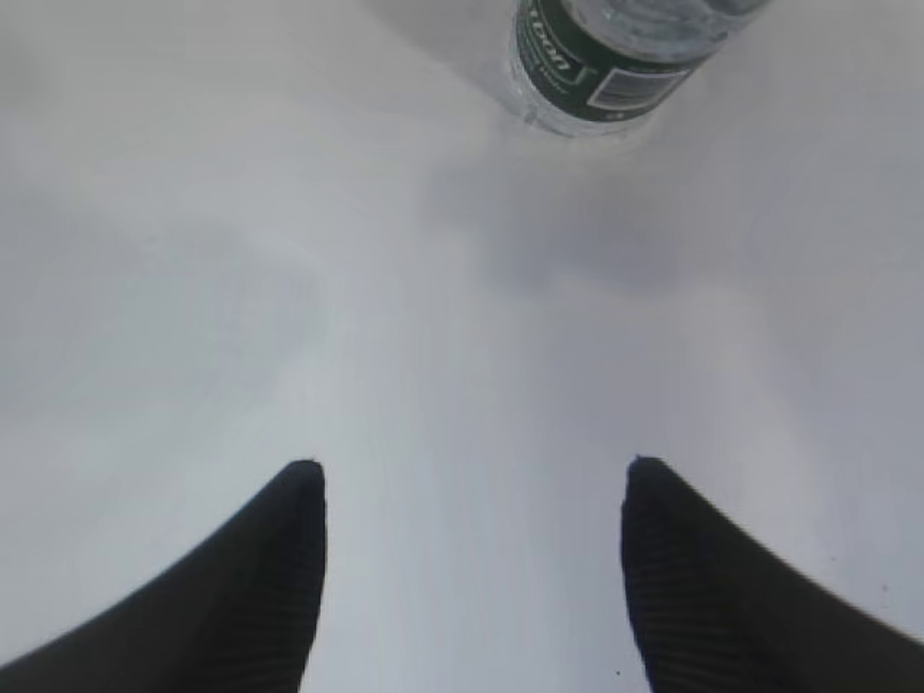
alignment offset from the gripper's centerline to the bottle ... right 32 mm, up 69 mm
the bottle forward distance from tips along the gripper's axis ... 97 mm
